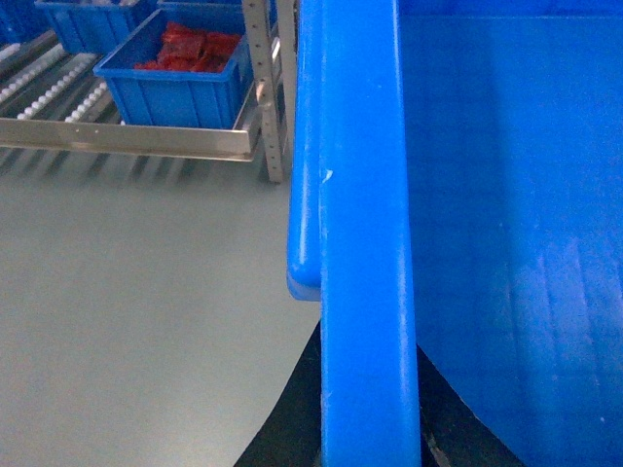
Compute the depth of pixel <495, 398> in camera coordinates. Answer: 20.3 cm
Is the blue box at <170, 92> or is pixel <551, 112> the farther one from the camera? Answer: the blue box at <170, 92>
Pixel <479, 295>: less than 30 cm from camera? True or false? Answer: true
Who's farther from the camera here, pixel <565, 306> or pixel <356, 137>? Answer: pixel <565, 306>
